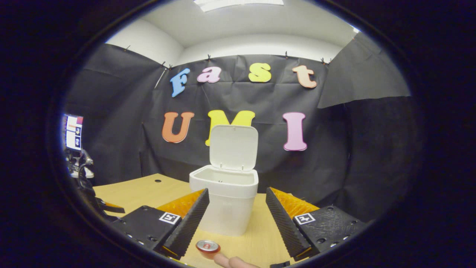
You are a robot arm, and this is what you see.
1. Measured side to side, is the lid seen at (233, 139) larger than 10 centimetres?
yes
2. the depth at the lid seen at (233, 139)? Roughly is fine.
0.47 metres
